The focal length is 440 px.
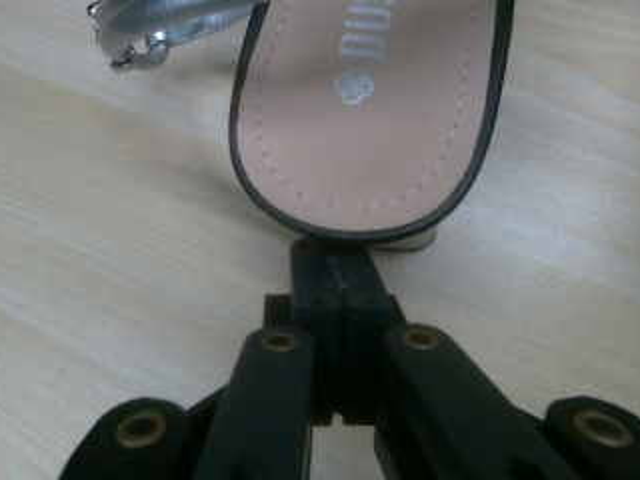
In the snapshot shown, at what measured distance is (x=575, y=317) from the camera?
0.128 m

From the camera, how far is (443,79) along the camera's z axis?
8.9 centimetres

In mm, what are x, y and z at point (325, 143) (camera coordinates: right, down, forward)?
(1, -20, 91)

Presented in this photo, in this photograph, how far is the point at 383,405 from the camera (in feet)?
0.246

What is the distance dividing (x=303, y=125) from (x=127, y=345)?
0.093 metres

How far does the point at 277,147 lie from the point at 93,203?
0.276 ft

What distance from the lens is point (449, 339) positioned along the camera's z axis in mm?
73

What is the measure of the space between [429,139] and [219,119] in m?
0.080

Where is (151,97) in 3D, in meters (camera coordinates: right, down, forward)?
(-0.058, -0.049, 0.144)

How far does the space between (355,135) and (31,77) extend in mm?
132

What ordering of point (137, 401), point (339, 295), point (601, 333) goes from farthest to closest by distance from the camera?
point (601, 333) > point (339, 295) > point (137, 401)

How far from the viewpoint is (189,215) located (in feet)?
0.455

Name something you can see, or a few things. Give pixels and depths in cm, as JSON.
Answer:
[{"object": "sandal", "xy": [363, 111], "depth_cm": 9.1}, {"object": "pale wooden table", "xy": [13, 251], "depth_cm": 14.1}]

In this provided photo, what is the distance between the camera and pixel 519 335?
12.8 cm

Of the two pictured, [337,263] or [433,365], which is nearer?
[433,365]

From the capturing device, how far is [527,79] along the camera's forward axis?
0.447 ft

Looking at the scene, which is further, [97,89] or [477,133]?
[97,89]

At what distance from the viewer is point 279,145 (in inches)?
3.64
